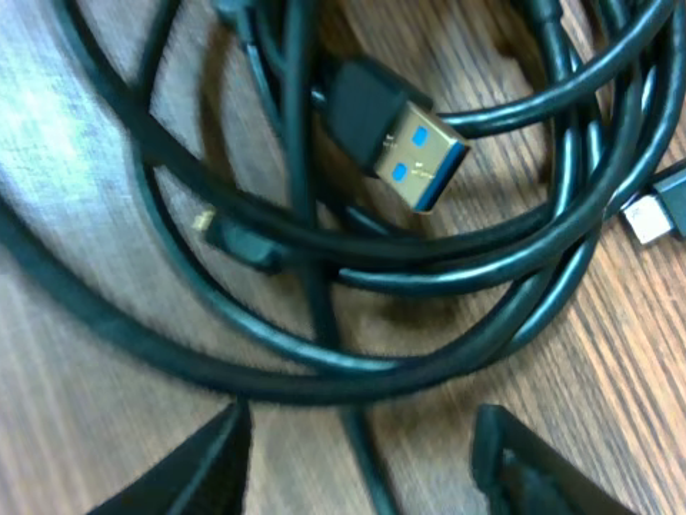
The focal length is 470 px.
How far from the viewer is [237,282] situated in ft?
0.378

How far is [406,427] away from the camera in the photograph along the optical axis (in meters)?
0.109

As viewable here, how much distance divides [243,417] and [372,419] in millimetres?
34

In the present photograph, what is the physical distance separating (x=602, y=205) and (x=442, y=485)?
7.2 centimetres

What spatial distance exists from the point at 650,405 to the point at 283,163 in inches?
4.06

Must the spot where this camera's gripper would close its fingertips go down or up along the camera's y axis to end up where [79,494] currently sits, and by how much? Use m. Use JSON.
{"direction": "down", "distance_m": 0.025}

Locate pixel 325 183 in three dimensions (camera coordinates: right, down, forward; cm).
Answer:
(-0.4, -1.7, 10.7)

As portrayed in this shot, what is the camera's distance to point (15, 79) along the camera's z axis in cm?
12.5

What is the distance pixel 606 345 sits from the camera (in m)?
0.103

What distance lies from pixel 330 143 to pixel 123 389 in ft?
0.263

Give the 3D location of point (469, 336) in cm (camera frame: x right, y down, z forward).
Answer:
(2.5, 1.6, 9.2)

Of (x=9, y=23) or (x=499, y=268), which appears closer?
(x=499, y=268)

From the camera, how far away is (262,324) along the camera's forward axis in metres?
0.106

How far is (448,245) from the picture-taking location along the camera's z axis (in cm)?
9.2

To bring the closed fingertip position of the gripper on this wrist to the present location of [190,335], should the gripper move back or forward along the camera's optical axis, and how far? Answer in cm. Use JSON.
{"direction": "forward", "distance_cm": 2.2}

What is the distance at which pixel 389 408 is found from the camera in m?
0.110

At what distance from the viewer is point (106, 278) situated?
0.120 m

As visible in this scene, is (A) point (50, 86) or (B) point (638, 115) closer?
(B) point (638, 115)

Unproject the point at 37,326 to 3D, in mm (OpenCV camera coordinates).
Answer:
(-78, 18, 122)

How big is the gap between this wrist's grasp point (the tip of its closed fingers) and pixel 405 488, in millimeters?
26

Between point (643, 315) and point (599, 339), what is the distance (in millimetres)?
12

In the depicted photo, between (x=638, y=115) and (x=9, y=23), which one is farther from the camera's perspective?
(x=9, y=23)

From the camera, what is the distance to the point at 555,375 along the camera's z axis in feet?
0.344

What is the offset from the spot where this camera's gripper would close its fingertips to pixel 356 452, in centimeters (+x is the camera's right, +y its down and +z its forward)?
(-0.2, 1.2, 1.5)
